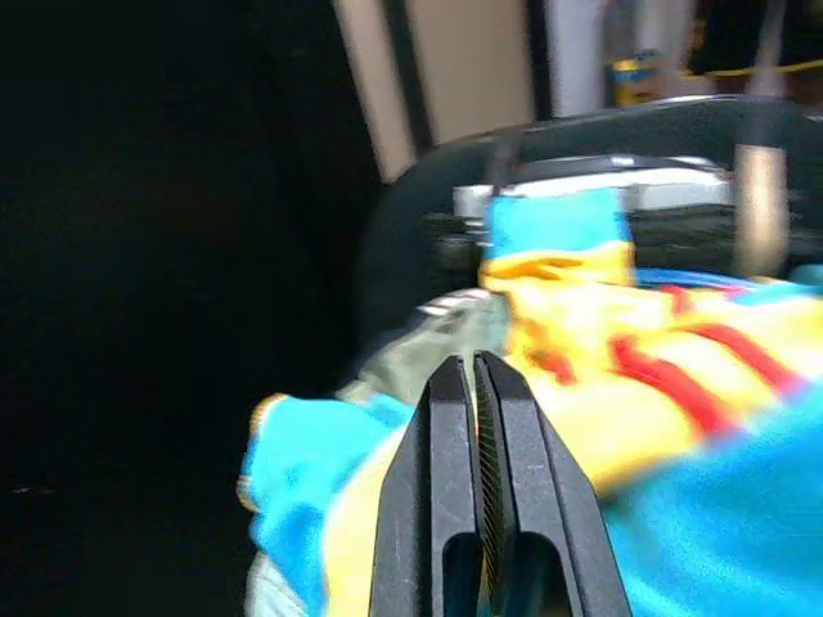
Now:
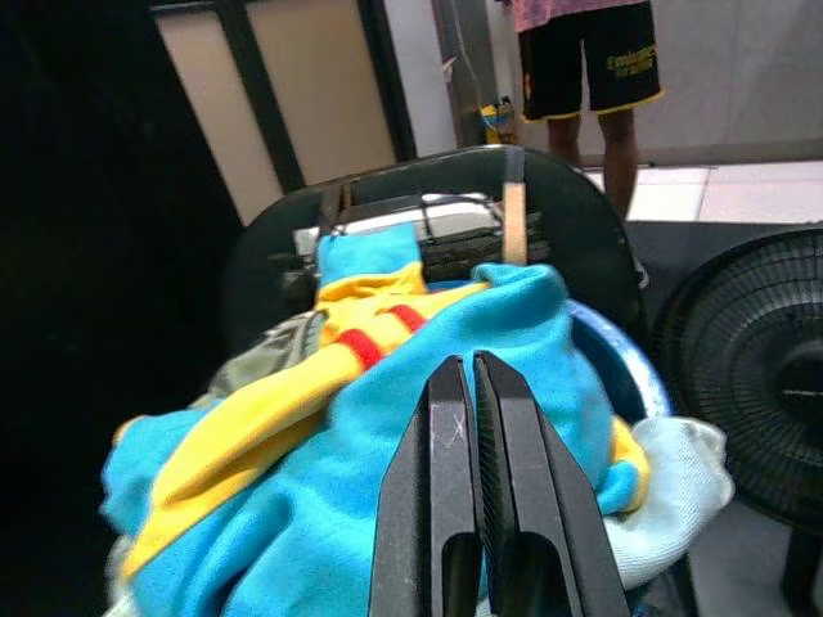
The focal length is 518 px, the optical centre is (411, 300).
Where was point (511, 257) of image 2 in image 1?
[757, 247]
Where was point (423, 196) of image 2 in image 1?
[620, 156]
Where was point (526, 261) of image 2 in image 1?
[783, 255]
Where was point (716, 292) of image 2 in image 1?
out of view
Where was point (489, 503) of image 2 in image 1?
on the gripper
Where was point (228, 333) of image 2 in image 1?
[364, 297]
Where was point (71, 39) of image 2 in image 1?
out of view
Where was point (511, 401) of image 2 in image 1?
on the gripper
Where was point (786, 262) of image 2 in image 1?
out of view
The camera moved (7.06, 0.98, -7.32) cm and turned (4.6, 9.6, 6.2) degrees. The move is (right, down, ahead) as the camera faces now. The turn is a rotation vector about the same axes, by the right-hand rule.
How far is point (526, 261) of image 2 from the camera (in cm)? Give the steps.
Match in image 1: (783, 255)
Lens distortion: small
Without the rotation = (783, 255) rotated by (-4.6, -9.6, -6.2) degrees = (659, 268)
Disparity in x = 659 − 526 = 133 px
Pixels from centre = 659 − 411 = 248 px
Depth = (focal length × move right − pixels from centre × move ahead) / disparity = (518 × 7.06 − 248 × (-7.32)) / 133 = (3657.08 − (-1815.36)) / 133 = 5472.44 / 133 = 41.1 cm
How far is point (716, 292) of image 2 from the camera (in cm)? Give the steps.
Match in image 1: out of view, so can't triangulate
Estimated depth ≈ 54.4 cm
